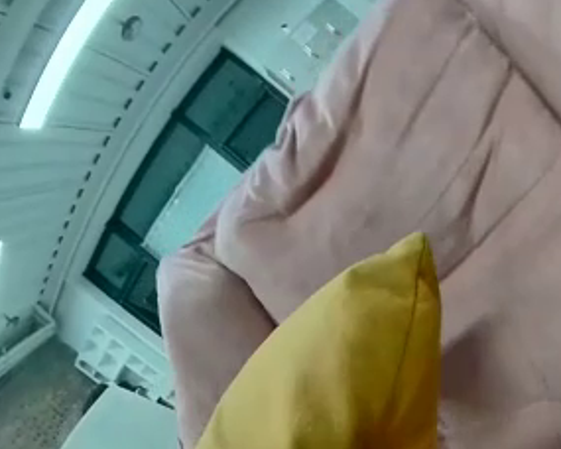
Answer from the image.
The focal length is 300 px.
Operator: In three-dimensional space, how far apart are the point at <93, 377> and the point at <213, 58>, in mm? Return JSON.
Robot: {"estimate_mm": 4692}
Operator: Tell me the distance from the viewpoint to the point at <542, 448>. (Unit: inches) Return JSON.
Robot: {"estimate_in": 5.5}
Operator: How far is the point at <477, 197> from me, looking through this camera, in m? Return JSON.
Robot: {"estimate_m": 0.203}
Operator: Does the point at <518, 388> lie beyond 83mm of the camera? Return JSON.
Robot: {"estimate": true}
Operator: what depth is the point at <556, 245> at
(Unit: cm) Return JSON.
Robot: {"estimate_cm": 16.3}
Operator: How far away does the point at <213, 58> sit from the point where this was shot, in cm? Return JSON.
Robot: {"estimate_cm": 352.6}
